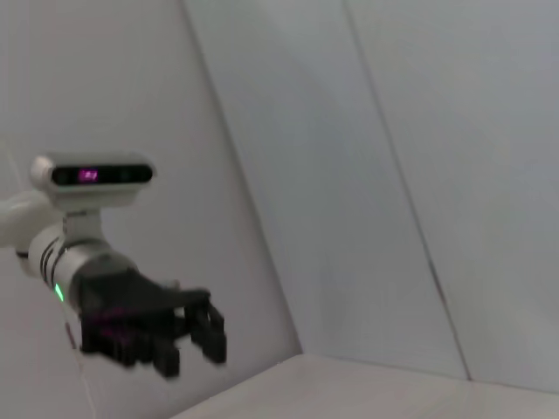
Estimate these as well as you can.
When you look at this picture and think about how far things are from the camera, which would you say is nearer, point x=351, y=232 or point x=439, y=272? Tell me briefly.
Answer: Point x=439, y=272 sits closer.
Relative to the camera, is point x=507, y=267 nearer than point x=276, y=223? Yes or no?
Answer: yes
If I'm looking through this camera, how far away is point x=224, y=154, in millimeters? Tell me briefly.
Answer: 1033 mm.
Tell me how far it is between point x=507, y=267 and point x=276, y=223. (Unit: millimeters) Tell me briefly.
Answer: approx 470 mm
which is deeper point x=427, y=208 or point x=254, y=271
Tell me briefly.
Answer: Point x=254, y=271, it's more distant.
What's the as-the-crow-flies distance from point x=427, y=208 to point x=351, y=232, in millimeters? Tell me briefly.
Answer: 162 mm or so.
